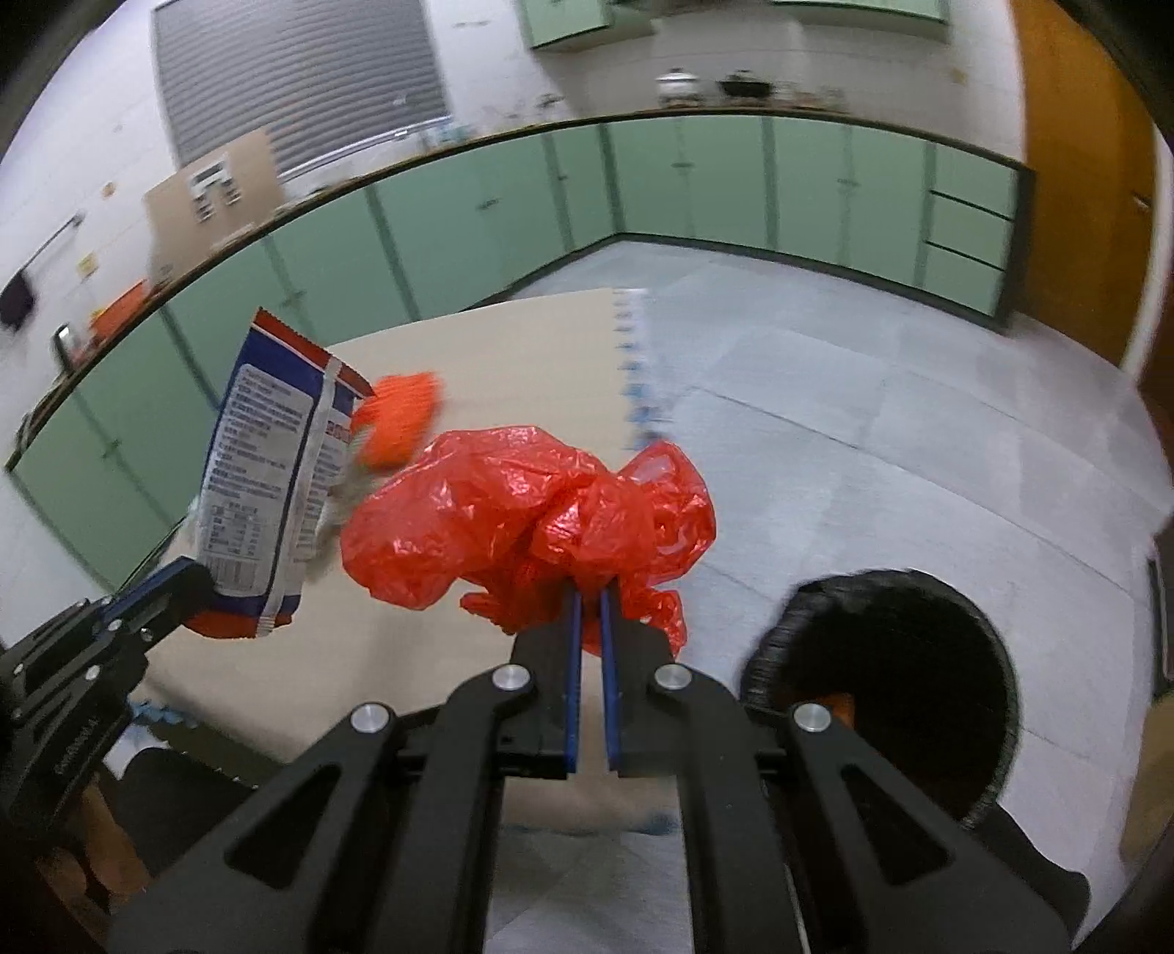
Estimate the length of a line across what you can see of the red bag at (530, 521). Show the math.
Actual size ≈ 6.4 cm
Edge pixels: (507, 633), (549, 435)
Size in pixels = √((549 − 507)² + (633 − 435)²) = 202 px
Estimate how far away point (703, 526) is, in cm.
13.3
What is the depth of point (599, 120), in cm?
182.5
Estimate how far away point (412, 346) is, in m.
0.549
